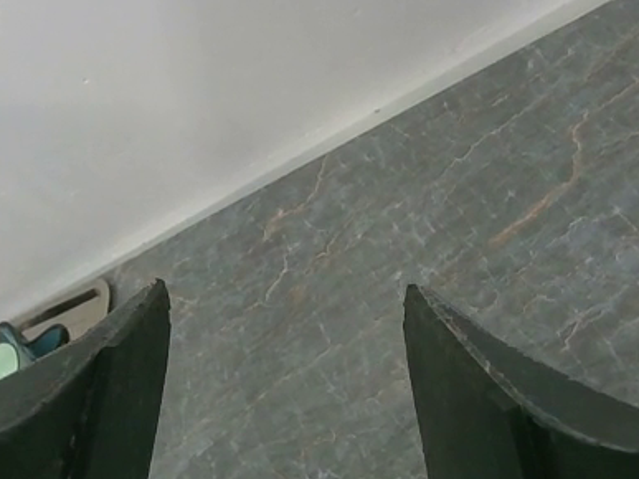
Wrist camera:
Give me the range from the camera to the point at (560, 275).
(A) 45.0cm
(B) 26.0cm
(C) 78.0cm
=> A
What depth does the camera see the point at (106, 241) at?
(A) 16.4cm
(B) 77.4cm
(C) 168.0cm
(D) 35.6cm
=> B
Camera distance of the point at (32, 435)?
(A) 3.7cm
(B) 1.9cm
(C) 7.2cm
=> C
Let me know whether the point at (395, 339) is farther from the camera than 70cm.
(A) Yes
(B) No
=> B
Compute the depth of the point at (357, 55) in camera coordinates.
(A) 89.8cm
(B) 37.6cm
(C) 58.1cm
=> C
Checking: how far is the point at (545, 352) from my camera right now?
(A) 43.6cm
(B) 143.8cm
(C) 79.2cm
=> A
